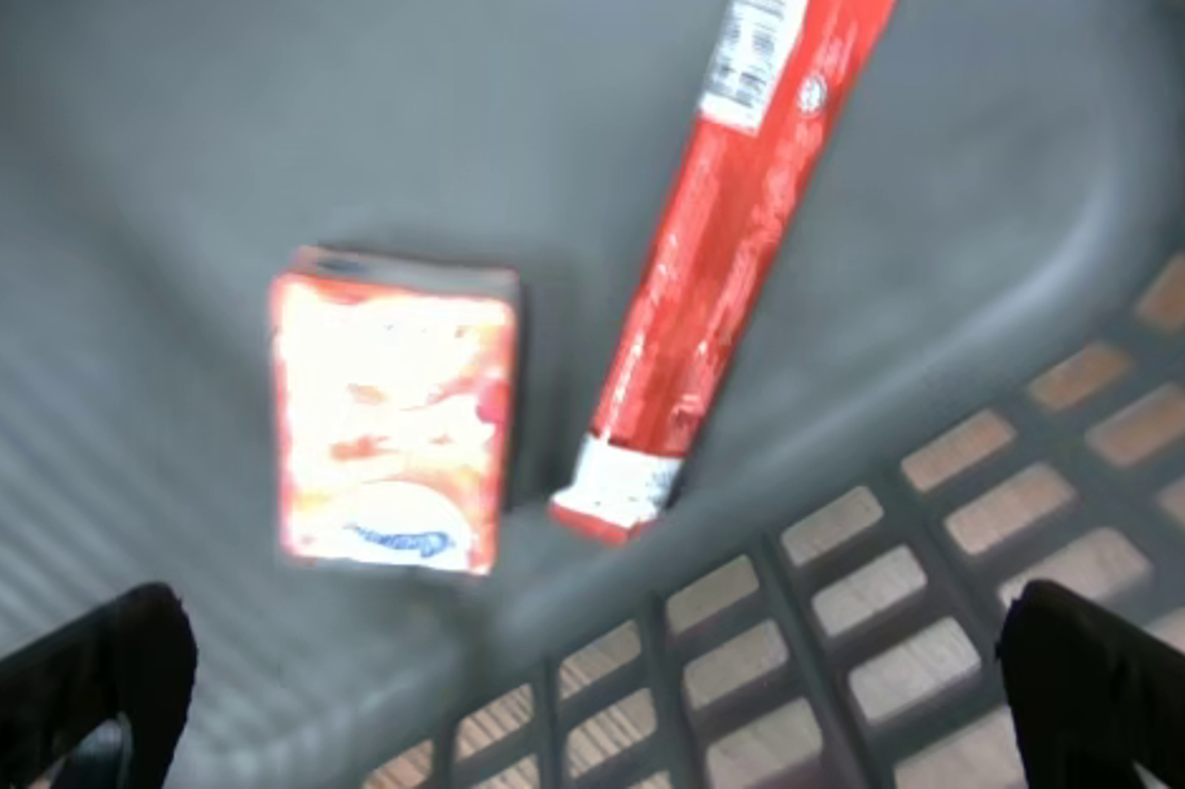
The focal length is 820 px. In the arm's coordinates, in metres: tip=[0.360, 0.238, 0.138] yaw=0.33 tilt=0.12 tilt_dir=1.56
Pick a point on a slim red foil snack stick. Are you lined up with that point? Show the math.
Slim red foil snack stick: at (810, 6)
Going straight down, the gripper lands at: (579, 308)
Offset right in the image ≈ 0.052 m
Offset up in the image ≈ 0.072 m
Image right, in the arm's axes = (cos(yaw), sin(yaw)) = (cos(0.33), sin(0.33)) = (0.946, 0.324)
Image up, in the arm's axes = (-sin(yaw), cos(yaw)) = (-0.324, 0.946)
Move = offset right * image right + offset up * image up = 0.052 * (0.946, 0.324) + 0.072 * (-0.324, 0.946) = (0.026, 0.085) m
Target = tip + move = (0.360, 0.238) + (0.026, 0.085) = (0.386, 0.323) m
Distance to move = sqrt(0.026^2 + 0.085^2) = 0.089 m
Lined up (within 0.02 m)? 0.089 >= 0.02, so no
